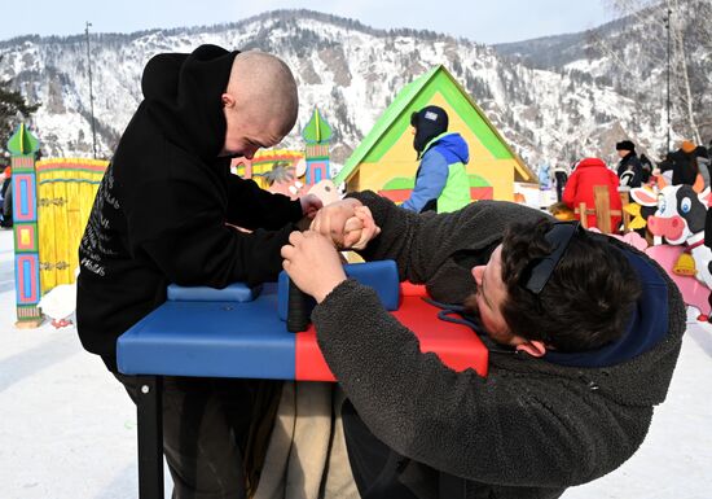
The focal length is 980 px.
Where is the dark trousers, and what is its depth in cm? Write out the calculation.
Location: (211, 432)
Edges: (205, 498), (216, 379)
Apparent size = √((216 − 205)² + (498 − 379)²) = 120 px
True size ≈ 25.8 cm
Depth = focal length × true size / apparent size = 980 × 25.8 / 120 = 210.7 cm
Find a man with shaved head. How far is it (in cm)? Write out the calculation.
Location: (189, 236)
Edges: (174, 497), (205, 46)
Apparent size = √((205 − 174)² + (497 − 46)²) = 452 px
True size ≈ 97.7 cm
Depth = focal length × true size / apparent size = 980 × 97.7 / 452 = 211.8 cm
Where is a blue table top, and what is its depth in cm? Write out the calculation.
Location: (211, 340)
Edges: (117, 346), (294, 336)
Apparent size = √((294 − 117)² + (346 − 336)²) = 177 px
True size ≈ 32.6 cm
Depth = focal length × true size / apparent size = 980 × 32.6 / 177 = 180.5 cm
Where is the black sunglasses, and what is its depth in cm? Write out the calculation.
Location: (553, 258)
Edges: (530, 290), (570, 222)
Apparent size = √((570 − 530)² + (290 − 222)²) = 79 px
True size ≈ 15.1 cm
Depth = focal length × true size / apparent size = 980 × 15.1 / 79 = 187.3 cm
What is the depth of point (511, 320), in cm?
189.1
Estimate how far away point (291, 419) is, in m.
2.172
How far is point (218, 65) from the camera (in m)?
2.167
